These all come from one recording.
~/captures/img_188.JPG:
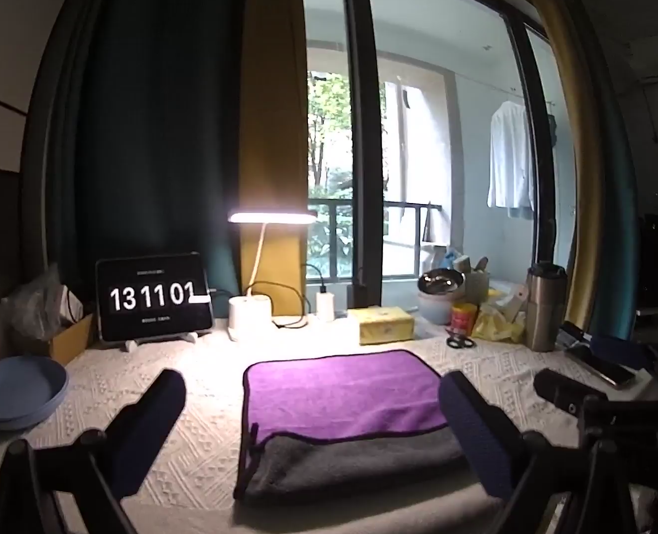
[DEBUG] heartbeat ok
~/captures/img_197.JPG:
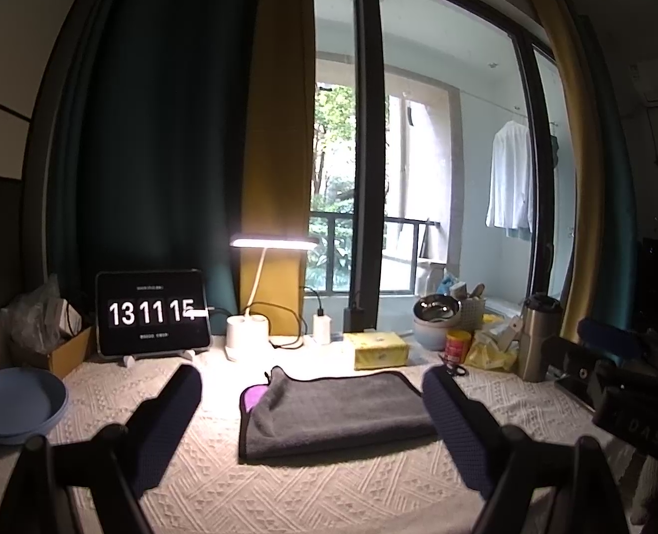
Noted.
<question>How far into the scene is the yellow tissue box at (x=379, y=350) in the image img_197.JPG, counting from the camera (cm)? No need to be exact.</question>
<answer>59 centimetres</answer>
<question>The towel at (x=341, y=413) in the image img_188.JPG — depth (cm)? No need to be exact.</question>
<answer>35 centimetres</answer>
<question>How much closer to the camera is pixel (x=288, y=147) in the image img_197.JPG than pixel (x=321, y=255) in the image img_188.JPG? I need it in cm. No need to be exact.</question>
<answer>202 centimetres</answer>
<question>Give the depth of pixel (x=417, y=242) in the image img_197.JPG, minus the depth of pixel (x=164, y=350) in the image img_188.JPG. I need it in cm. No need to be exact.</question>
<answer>217 centimetres</answer>
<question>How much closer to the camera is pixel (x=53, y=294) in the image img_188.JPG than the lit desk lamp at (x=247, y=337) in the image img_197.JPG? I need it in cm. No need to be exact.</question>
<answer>26 centimetres</answer>
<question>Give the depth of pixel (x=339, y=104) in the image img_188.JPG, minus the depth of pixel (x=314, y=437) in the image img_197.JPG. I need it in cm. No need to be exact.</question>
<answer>215 centimetres</answer>
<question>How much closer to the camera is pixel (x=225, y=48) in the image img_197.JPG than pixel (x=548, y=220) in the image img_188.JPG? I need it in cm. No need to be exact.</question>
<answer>53 centimetres</answer>
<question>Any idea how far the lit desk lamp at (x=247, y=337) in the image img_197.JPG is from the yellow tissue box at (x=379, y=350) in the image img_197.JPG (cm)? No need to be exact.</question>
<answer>28 centimetres</answer>
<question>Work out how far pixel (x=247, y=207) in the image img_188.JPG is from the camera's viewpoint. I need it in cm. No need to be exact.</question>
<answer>62 centimetres</answer>
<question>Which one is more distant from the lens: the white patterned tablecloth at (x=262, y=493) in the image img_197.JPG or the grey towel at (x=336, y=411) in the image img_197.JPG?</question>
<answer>the grey towel</answer>
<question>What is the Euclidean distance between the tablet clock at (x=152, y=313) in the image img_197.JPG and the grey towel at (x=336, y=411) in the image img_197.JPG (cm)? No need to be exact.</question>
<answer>42 centimetres</answer>
